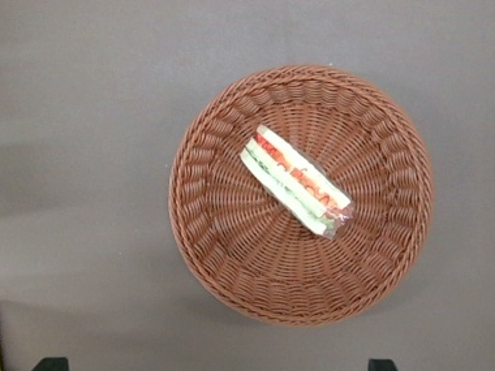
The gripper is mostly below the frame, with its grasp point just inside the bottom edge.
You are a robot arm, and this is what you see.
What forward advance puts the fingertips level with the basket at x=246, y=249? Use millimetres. 442
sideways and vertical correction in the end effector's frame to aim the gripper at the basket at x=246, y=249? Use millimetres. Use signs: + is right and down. (-2, 76)
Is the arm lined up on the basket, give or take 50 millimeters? no
